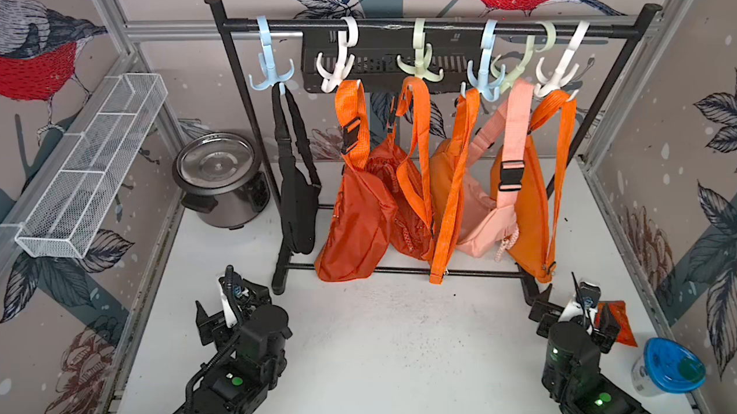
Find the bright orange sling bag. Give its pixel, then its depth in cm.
(534, 240), 89.9 cm
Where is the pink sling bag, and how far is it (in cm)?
(490, 229), 85.9 cm
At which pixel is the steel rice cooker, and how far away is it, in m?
(223, 167), 1.022 m
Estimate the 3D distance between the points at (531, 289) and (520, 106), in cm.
44.1
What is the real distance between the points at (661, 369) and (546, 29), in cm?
63.0
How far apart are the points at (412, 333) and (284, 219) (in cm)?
36.5
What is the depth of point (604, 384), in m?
0.647
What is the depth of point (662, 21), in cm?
92.6
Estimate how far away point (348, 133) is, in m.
0.728
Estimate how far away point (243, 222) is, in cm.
107.4
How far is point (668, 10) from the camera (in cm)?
90.9
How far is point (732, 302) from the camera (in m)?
0.762
